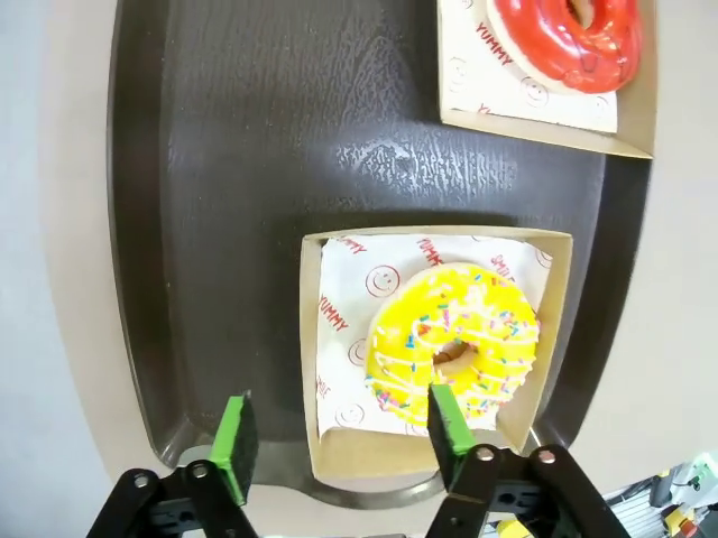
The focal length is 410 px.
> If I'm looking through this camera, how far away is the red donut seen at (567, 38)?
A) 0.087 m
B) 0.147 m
B) 0.147 m
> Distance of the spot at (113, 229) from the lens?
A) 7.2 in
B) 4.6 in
A) 7.2 in
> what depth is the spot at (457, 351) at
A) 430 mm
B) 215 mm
B) 215 mm
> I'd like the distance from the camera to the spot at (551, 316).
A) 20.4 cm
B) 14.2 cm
A) 20.4 cm
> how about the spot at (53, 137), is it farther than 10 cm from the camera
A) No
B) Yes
B) Yes
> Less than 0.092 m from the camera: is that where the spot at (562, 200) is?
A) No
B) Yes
A) No
